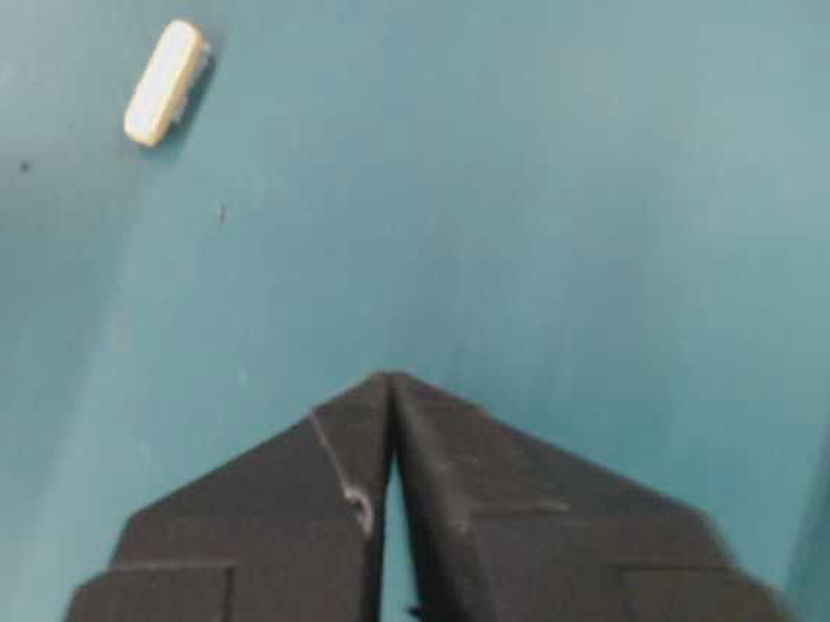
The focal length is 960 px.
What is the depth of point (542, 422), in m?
0.19
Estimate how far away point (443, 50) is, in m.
0.20
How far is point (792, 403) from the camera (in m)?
0.19
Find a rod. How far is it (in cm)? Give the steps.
Location: (165, 83)
Opposite edges: (142, 72), (189, 96)
Size in the image = sqrt((189 - 142)^2 + (96 - 72)^2) = 53 px
Actual size ≈ 1.0 cm
Depth = focal length * actual size / size in the image = 960 * 1.0 / 53 = 18.1 cm
